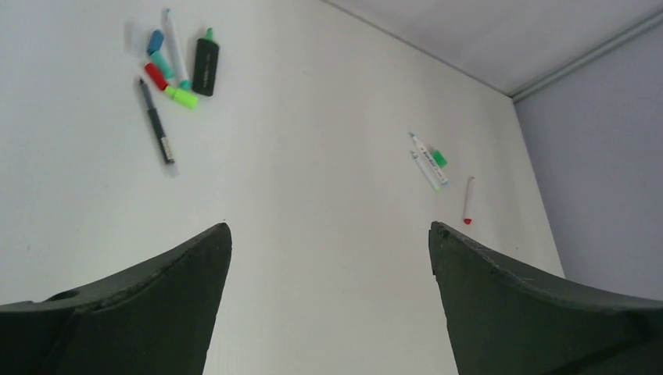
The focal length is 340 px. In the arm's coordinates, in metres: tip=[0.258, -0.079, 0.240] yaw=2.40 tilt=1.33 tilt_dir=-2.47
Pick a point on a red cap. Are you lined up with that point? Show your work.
Red cap: pixel (152, 70)
Where the gripper would land if lowered straight down: (202, 286)
Gap right in the image ≈ -0.088 m
Gap up in the image ≈ 0.227 m
Image right, in the arm's axes = (cos(yaw), sin(yaw)) = (cos(2.40), sin(2.40)) = (-0.737, 0.675)
Image up, in the arm's axes = (-sin(yaw), cos(yaw)) = (-0.675, -0.737)
Move = gap right × image right + gap up × image up = -0.088 × (-0.737, 0.675) + 0.227 × (-0.675, -0.737) = (-0.088, -0.227) m
Target = tip + move = (0.258, -0.079) + (-0.088, -0.227) = (0.170, -0.306) m
Length of the move = √((-0.088)² + (-0.227)²) = 0.243 m
Lined up (within 0.02 m)? 0.243 ≥ 0.02, so no
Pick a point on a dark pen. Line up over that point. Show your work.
Dark pen: pixel (164, 144)
Where the gripper would land if lowered straight down: (202, 286)
Gap right in the image ≈ -0.060 m
Gap up in the image ≈ 0.140 m
Image right, in the arm's axes = (cos(yaw), sin(yaw)) = (cos(2.40), sin(2.40)) = (-0.737, 0.675)
Image up, in the arm's axes = (-sin(yaw), cos(yaw)) = (-0.675, -0.737)
Move = gap right × image right + gap up × image up = -0.060 × (-0.737, 0.675) + 0.140 × (-0.675, -0.737) = (-0.050, -0.144) m
Target = tip + move = (0.258, -0.079) + (-0.050, -0.144) = (0.208, -0.223) m
Length of the move = √((-0.050)² + (-0.144)²) = 0.152 m
Already lined up (within 0.02 m)? 0.152 ≥ 0.02, so no
